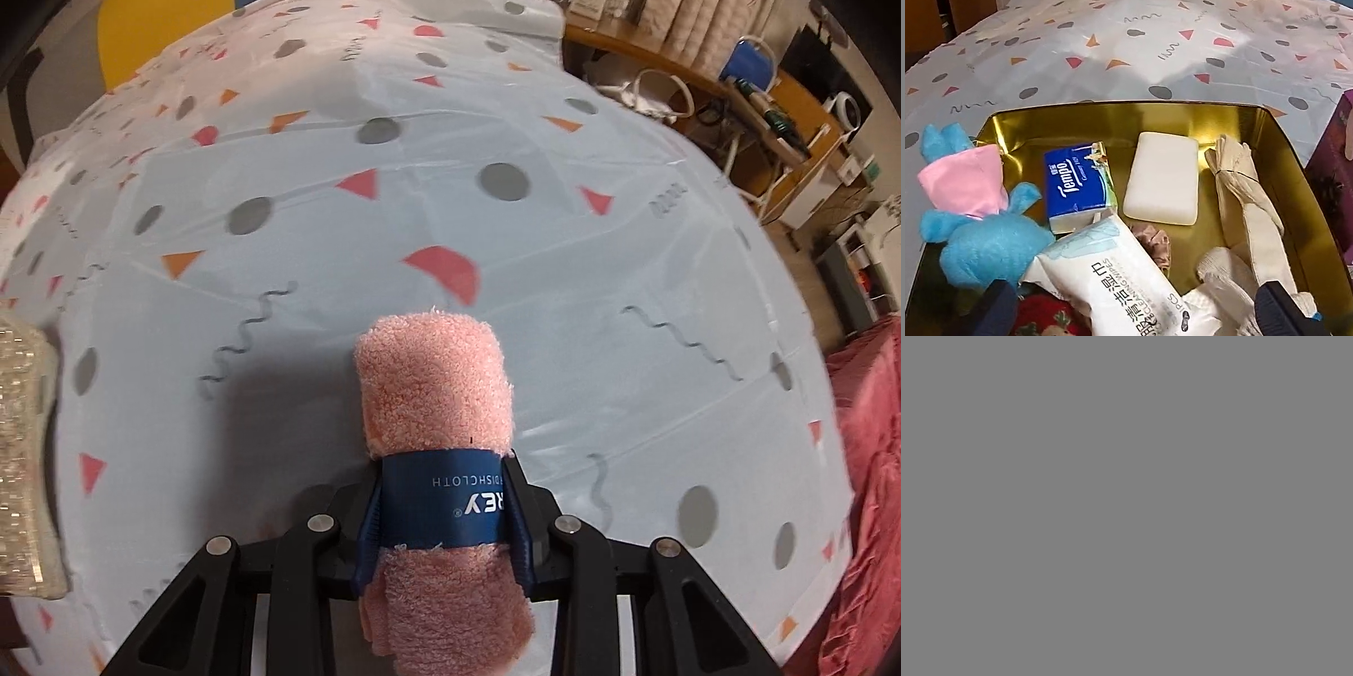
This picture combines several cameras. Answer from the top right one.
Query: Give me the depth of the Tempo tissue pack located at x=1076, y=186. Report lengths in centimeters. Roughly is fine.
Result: Around 25 cm.
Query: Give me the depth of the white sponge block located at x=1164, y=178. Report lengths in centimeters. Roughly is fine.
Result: Around 27 cm.
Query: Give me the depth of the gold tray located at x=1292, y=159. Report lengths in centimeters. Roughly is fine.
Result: Around 25 cm.
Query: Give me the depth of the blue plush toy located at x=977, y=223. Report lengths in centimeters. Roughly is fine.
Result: Around 19 cm.
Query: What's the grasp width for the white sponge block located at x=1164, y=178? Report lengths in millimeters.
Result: Around 57 mm.
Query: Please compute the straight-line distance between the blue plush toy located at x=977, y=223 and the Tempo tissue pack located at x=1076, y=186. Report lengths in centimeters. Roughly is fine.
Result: Around 8 cm.
